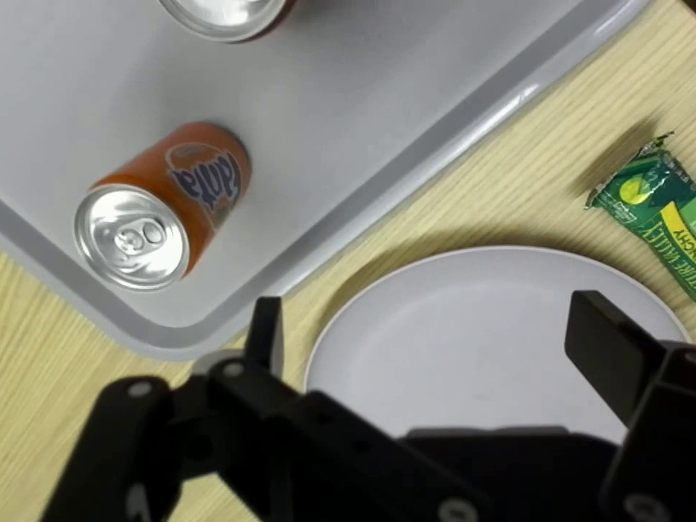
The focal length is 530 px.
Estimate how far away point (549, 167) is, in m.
0.302
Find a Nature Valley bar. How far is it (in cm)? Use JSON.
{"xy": [691, 232], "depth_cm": 28.3}
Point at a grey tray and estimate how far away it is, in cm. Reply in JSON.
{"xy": [350, 102], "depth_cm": 29.7}
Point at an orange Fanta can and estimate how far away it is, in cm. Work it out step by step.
Pixel: (176, 191)
Opposite edges: (134, 158), (199, 257)
Span in pixels = √((199 - 134)² + (257 - 158)²) = 118 px
Physical span ≈ 5.5 cm
Depth = focal length × physical span / span in pixels = 530 × 5.5 / 118 = 24.7 cm
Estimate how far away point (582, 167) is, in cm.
30.0
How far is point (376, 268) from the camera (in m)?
0.348
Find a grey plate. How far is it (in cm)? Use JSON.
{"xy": [481, 348], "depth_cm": 36.2}
